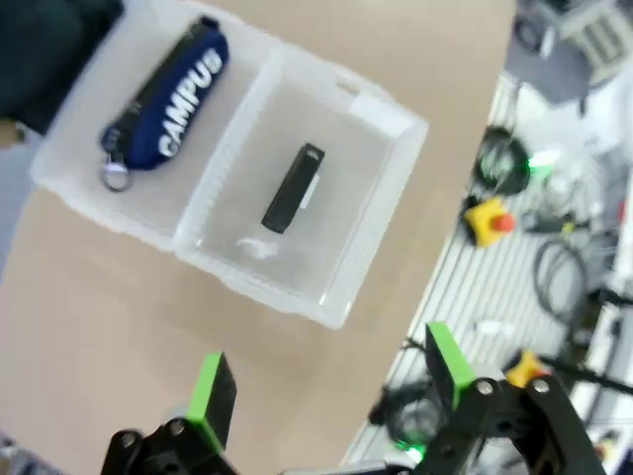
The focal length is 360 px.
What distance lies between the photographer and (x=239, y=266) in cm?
45.8

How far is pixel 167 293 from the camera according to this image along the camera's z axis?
43.9 cm

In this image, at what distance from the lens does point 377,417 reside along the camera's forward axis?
25.04 inches

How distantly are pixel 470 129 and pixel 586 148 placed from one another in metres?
0.28

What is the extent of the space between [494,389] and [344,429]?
1.549 ft

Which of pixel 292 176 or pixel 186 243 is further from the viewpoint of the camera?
pixel 292 176

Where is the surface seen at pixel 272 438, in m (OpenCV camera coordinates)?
(-0.065, 0.286, 0.470)

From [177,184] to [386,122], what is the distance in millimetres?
295

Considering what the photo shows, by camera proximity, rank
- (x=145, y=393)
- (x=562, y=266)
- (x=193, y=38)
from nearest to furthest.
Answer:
(x=193, y=38) → (x=145, y=393) → (x=562, y=266)

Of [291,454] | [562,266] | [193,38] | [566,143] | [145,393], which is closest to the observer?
[193,38]

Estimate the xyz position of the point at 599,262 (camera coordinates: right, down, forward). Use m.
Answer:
(0.787, 0.054, 0.779)

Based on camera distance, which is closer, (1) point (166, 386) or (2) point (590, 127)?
(1) point (166, 386)

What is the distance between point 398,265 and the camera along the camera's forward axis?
51.4 centimetres

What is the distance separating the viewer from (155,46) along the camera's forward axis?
425 millimetres

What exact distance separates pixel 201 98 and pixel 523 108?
2.331 feet

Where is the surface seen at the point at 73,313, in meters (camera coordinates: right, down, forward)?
(-0.332, 0.095, 0.406)

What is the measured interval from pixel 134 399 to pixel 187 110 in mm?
395

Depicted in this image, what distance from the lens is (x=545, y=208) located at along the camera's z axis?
28.35 inches

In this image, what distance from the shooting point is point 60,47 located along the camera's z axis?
1.280 ft

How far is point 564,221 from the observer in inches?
28.34

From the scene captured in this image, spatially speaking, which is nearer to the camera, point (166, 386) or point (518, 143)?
point (166, 386)

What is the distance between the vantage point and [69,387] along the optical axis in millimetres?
400

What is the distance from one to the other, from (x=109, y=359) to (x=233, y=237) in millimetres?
246
